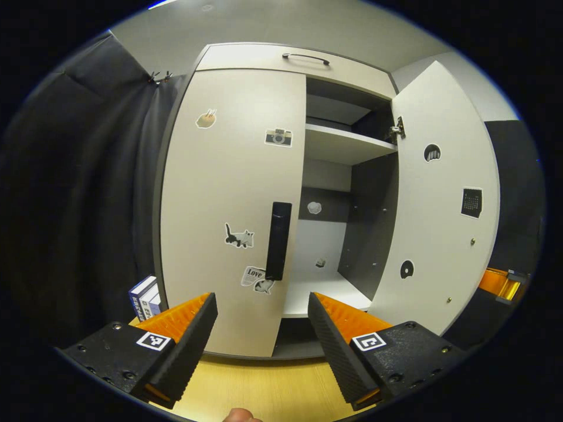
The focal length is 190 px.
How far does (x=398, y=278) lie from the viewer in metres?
0.325

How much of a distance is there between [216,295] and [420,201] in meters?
0.454

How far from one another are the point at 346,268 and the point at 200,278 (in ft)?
1.485

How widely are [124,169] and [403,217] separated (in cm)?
98.6

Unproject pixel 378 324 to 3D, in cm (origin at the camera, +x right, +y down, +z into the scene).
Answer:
(6.1, 7.7, 8.3)

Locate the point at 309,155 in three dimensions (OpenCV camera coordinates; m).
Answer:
(0.086, -0.192, 0.541)

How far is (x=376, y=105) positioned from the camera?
0.394 metres

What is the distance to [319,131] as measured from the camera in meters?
0.358

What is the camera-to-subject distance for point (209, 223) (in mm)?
309

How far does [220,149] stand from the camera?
30.2cm

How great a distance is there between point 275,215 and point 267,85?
0.297 metres

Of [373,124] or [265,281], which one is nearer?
[265,281]

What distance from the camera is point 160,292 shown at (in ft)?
1.012

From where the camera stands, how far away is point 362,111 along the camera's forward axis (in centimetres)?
45.7

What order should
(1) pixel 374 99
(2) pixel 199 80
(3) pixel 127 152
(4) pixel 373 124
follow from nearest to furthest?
1. (2) pixel 199 80
2. (1) pixel 374 99
3. (4) pixel 373 124
4. (3) pixel 127 152

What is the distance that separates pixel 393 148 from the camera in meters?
0.373

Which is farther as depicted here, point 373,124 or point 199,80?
point 373,124

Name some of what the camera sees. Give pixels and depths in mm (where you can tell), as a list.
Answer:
- shoe cabinet [292,55]
- shelves [343,146]: 433 mm
- small box [145,296]: 400 mm
- pale wooden floor [264,387]
